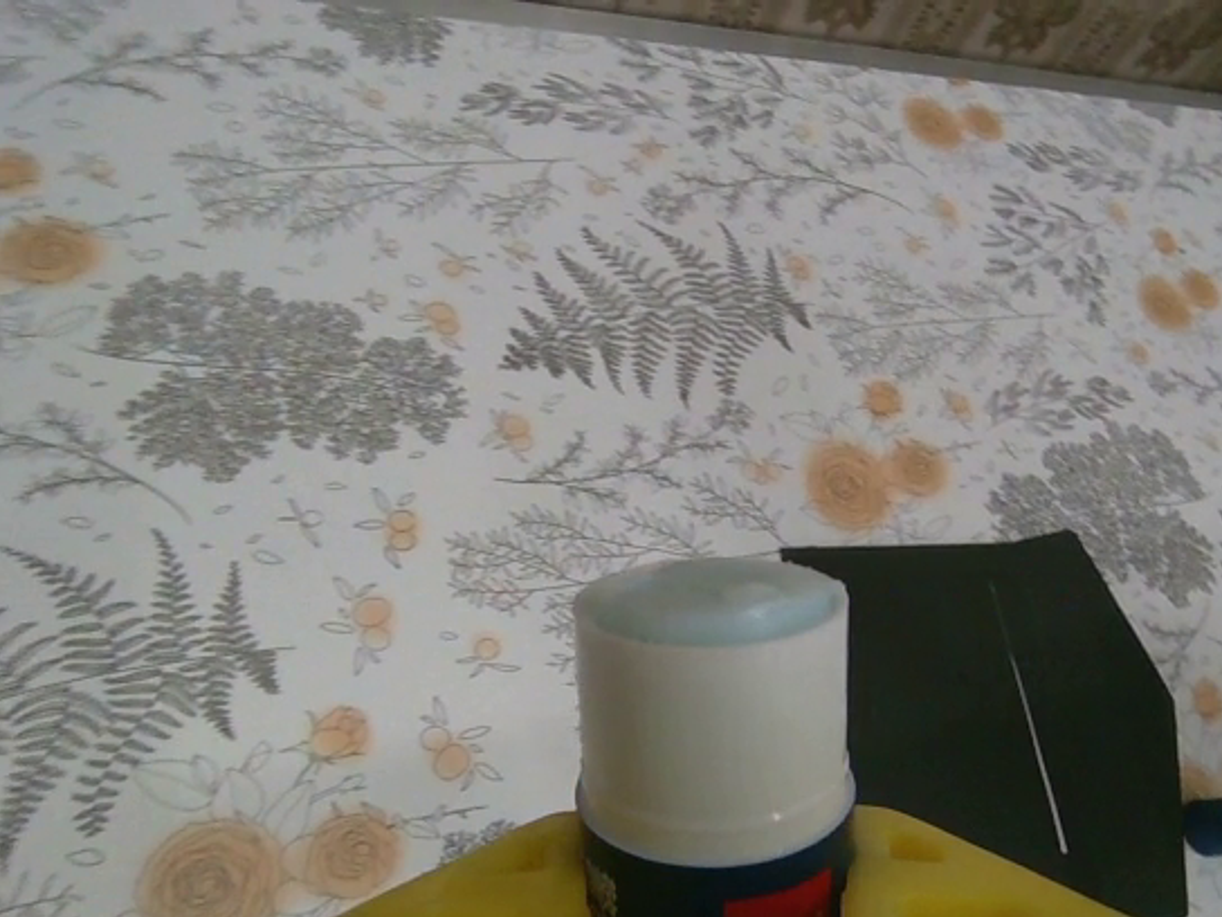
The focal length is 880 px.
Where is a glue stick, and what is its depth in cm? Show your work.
Location: (715, 787)
Opposite edges: (583, 821), (848, 818)
Span in pixels = √((848 - 583)² + (821 - 818)²) = 265 px
Physical span ≈ 2.4 cm
Distance from the camera = focal length × physical span / span in pixels = 880 × 2.4 / 265 = 8.0 cm
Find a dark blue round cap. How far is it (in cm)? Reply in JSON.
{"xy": [1218, 825], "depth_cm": 38.4}
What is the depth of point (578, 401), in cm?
37.7
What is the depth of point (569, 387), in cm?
37.8
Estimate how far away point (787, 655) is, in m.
0.074
